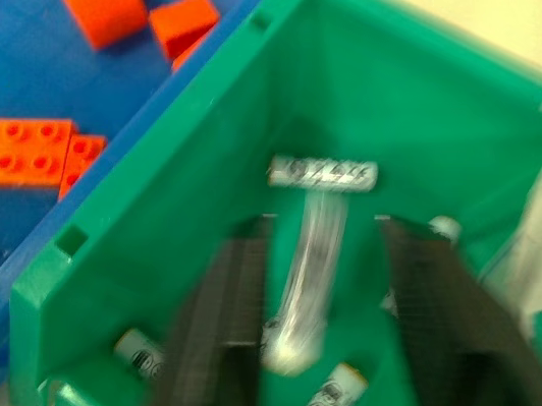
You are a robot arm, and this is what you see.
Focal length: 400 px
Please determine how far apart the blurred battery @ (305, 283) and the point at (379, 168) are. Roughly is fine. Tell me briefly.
68 mm or so.
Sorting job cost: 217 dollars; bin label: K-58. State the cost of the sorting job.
The sorting job costs 217 dollars.
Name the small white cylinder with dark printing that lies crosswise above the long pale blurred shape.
A battery.
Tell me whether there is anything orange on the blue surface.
Yes, there are orange pieces on the blue surface.
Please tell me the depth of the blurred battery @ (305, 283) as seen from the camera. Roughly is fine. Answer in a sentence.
It's about 173 mm away.
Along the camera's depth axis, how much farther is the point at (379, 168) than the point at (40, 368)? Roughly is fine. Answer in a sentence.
The gap is 89 mm.
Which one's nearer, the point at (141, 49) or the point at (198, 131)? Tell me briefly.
The point at (198, 131), by the look of it.
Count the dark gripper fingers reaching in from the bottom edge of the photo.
There are two dark gripper fingers.
